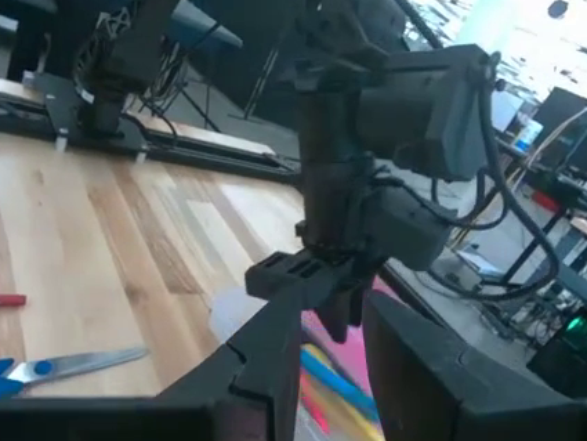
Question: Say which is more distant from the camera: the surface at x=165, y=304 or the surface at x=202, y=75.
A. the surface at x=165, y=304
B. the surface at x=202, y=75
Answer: B

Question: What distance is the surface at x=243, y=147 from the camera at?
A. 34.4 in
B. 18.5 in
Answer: A

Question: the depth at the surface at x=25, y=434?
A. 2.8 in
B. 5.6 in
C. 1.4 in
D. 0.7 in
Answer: C

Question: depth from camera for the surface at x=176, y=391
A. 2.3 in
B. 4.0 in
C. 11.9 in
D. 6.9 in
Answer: A

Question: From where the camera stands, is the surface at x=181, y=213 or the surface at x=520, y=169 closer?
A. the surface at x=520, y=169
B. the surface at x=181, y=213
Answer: B

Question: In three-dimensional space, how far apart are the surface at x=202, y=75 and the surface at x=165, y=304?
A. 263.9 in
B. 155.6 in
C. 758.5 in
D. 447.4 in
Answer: B

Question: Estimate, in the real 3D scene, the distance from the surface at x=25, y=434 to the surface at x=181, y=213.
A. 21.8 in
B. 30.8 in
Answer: A

